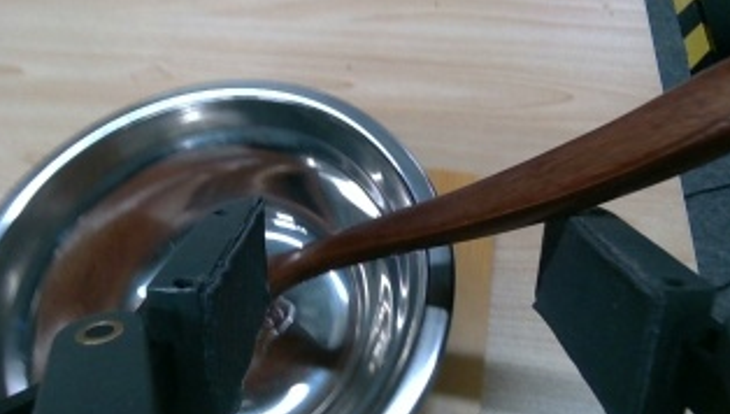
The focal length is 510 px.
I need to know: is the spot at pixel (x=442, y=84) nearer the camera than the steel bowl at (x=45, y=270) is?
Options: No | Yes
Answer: No
